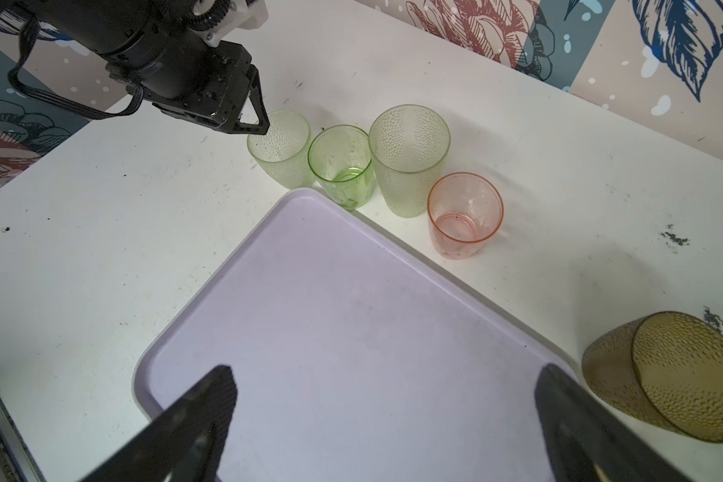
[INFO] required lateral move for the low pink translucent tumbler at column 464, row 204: Right
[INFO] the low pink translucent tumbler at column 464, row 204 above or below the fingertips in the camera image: Above
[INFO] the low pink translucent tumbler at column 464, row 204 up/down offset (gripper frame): Down: 7.4 cm
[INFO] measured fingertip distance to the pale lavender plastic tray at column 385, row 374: 23.9 cm
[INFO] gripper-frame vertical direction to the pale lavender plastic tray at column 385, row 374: Down
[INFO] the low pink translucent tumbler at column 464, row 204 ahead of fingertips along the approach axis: 25.8 cm
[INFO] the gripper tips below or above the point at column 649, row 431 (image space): Above
